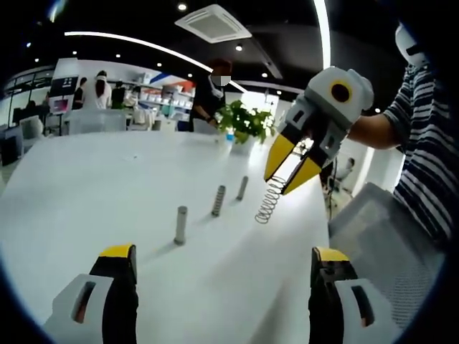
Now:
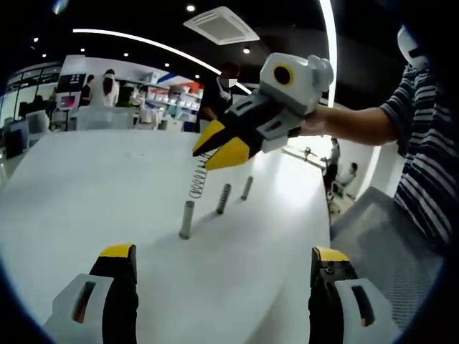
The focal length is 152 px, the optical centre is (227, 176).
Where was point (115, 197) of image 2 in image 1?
[109, 203]
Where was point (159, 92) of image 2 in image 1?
[152, 92]
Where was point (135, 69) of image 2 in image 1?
[128, 70]
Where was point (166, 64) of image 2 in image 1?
[158, 64]
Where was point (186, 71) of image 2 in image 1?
[178, 70]
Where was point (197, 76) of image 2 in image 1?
[190, 75]
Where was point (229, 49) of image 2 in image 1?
[221, 46]
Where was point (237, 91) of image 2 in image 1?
[230, 89]
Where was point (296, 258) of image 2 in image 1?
[294, 258]
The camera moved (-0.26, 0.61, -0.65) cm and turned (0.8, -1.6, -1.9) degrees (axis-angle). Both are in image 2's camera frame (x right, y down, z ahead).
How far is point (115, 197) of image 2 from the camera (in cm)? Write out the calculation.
In image 1: (109, 203)
Lens distortion: too large to triangulate
Estimated depth ≈ 22.2 cm
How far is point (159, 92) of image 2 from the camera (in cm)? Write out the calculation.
In image 1: (152, 92)
Lens distortion: too large to triangulate
Estimated depth ≈ 398.9 cm
